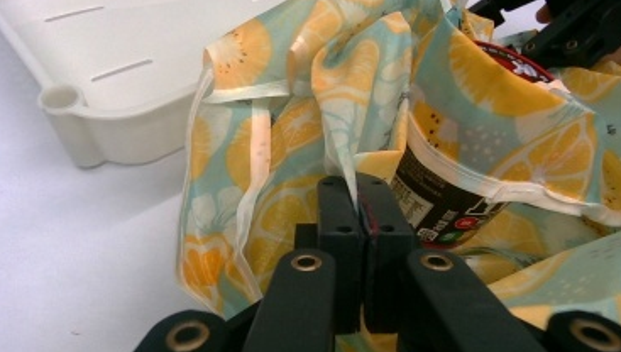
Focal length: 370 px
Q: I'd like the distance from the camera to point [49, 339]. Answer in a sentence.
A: Point [49, 339] has a depth from the camera of 13.1 cm.
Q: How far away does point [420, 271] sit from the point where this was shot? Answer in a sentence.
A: The photo places point [420, 271] at a depth of 6.9 cm.
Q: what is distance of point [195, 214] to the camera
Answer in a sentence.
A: The distance from the camera to point [195, 214] is 11.4 cm.
